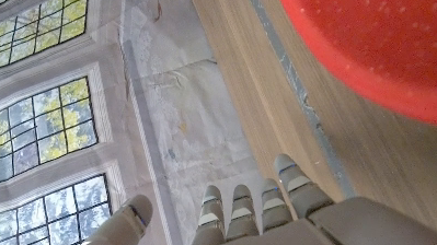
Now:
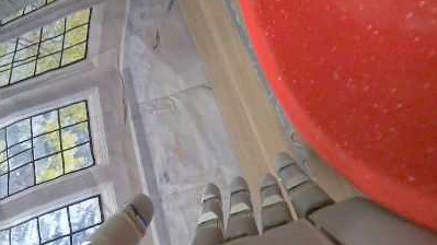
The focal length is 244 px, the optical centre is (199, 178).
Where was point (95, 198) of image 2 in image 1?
[101, 176]
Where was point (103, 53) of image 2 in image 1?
[102, 26]
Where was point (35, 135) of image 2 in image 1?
[37, 114]
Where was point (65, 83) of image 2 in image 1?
[64, 60]
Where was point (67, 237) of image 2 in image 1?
[74, 216]
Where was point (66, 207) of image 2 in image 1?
[71, 186]
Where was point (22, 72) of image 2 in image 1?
[22, 51]
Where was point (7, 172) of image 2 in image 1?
[11, 152]
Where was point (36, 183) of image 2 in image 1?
[41, 162]
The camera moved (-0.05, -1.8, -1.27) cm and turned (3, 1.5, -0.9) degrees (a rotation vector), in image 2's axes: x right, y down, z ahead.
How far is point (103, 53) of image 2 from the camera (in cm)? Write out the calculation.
Match in image 1: (102, 26)
Lens distortion: small, but non-square pixels can throw off triangulation
Depth ~ 61.5 cm
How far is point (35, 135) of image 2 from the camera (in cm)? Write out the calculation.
Match in image 1: (37, 114)
Lens distortion: small, but non-square pixels can throw off triangulation
Depth ~ 56.0 cm
